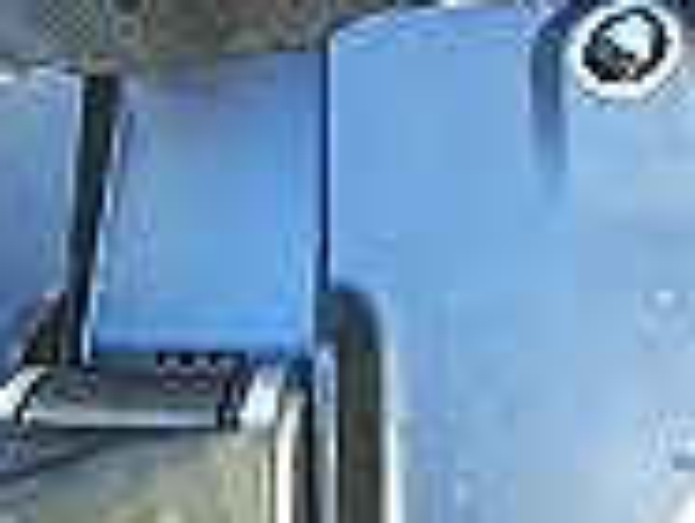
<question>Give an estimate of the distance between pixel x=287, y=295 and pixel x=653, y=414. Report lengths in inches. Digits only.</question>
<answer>8.2</answer>
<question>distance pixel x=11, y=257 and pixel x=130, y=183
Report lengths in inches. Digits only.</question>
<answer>4.4</answer>
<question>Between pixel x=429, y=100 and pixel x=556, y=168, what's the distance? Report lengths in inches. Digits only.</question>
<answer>3.3</answer>
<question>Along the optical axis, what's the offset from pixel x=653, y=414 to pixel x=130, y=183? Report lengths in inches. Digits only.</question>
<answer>3.1</answer>
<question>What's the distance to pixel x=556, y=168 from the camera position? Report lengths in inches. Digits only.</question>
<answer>15.6</answer>
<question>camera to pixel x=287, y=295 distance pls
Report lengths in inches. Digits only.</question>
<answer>16.6</answer>
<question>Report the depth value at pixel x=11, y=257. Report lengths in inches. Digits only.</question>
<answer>17.8</answer>
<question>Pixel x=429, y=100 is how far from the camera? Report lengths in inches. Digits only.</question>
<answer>16.4</answer>
